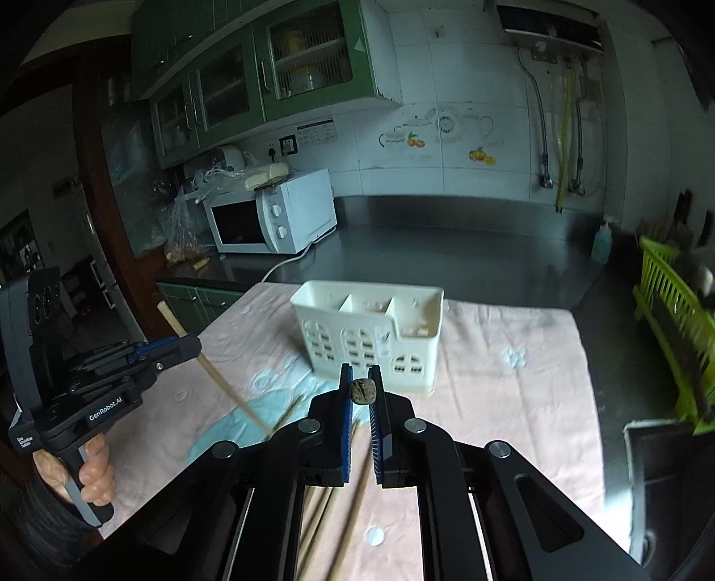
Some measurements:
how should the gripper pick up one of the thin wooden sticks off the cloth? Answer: Close the jaws gently around the middle of one stick and lift it clear of the others.
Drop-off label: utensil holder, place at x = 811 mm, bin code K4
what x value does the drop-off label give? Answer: The label gives x = 811 mm.
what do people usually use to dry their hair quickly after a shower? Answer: a hair dryer
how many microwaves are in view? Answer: There is one microwave.
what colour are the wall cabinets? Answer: dark green
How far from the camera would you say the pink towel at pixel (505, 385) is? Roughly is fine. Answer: The depth is 14 in.
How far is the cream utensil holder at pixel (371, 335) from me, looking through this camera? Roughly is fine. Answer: 13 in or so.
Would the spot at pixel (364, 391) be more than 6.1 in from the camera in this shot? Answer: No.
